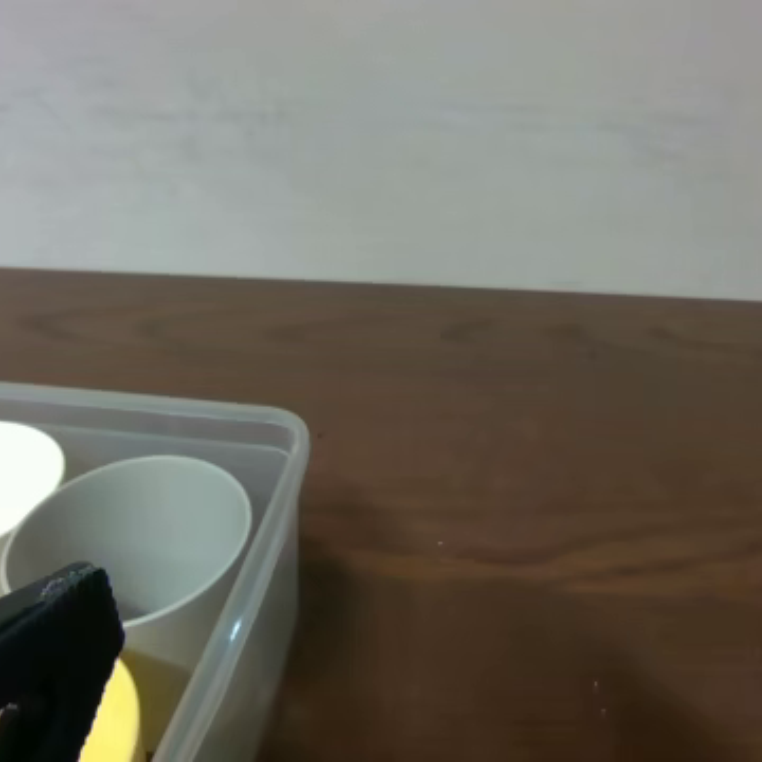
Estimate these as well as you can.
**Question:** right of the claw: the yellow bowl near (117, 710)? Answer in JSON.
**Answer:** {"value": false}

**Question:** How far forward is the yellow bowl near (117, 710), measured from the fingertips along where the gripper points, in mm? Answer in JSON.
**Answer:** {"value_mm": 49}

